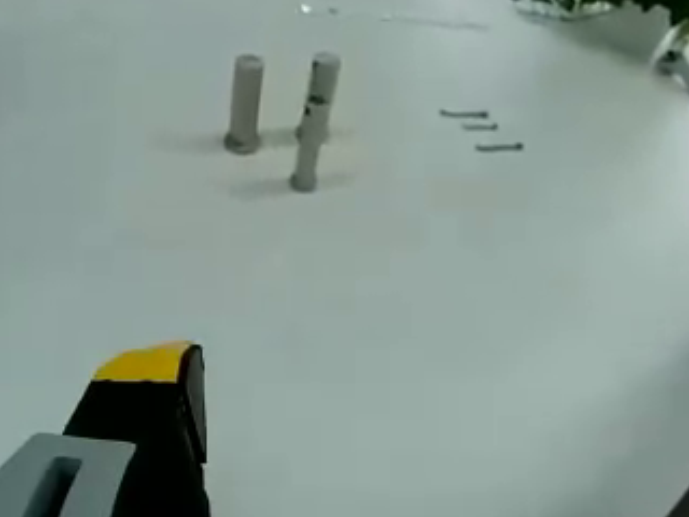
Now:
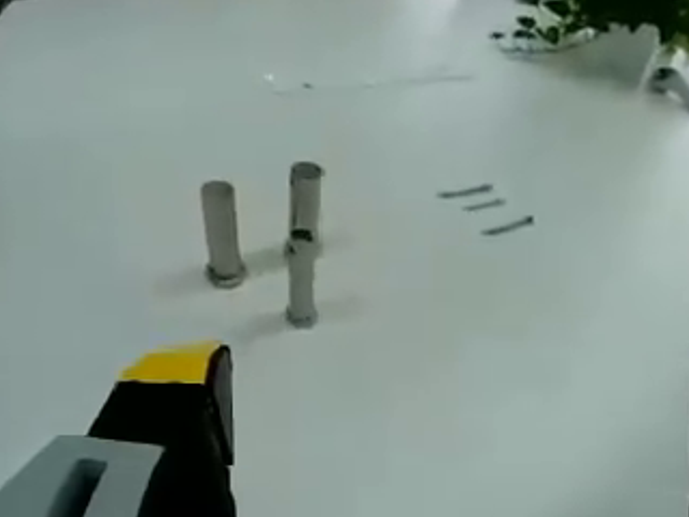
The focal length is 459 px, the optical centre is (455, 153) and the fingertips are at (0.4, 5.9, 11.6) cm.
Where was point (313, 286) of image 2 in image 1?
[316, 163]
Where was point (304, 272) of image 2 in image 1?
[311, 150]
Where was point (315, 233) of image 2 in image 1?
[327, 110]
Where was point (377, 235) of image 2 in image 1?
[381, 132]
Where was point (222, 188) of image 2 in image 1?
[254, 65]
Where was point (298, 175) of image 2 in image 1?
[320, 61]
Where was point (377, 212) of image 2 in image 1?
[383, 115]
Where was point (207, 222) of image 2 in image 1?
[234, 93]
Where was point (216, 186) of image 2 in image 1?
[249, 61]
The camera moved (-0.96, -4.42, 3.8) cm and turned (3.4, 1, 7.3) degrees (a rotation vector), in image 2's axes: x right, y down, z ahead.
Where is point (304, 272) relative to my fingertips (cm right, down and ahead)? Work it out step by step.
Same point in image 1: (311, 150)
Lens distortion: too large to triangulate
Depth by eye ~ 21.7 cm
Right of the camera ~ -7.6 cm
Down from the camera ~ 6.0 cm
From the fingertips = (right, down, depth) - fingertips = (-7.6, 6.0, 21.7) - (0.4, 5.9, 11.6) = (-8.0, 0.1, 10.1) cm
Would closing now pinch that exact spot? no
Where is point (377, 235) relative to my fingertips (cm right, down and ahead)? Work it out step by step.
Same point in image 1: (381, 132)
Lens distortion: small
Without the rotation = (381, 132) rotated by (-3.4, -1, -7.3) degrees = (372, 169)
Shift in y = 169 - 235 = -66 px
Pixels from centre = 169 - 153 = 16 px
Depth = (focal length * move down - pixels from centre * move ahead) / shift = (459 * (-4.42) - 16 * 3.8) / (-66) = (-2028.78 - 60.8) / (-66) = -2089.58 / (-66) = 31.7 cm
Right of the camera ~ -5.5 cm
Down from the camera ~ 5.8 cm
From the fingertips = (right, down, depth) - fingertips = (-5.5, 5.8, 31.7) - (0.4, 5.9, 11.6) = (-5.9, -0.1, 20.1) cm
Would closing now pinch that exact spot? no
